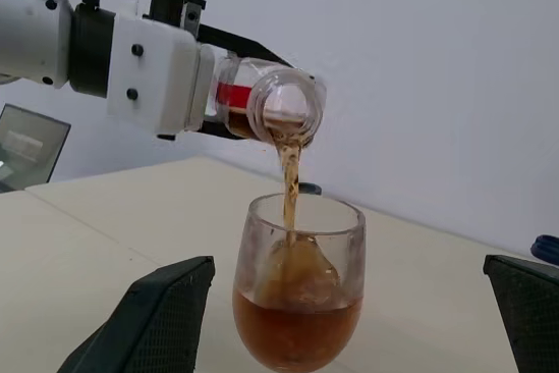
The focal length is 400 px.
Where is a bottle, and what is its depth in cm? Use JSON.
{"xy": [266, 99], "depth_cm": 19.0}
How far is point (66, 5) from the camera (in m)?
0.189
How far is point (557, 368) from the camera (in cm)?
7.3
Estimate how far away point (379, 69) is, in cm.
61.9
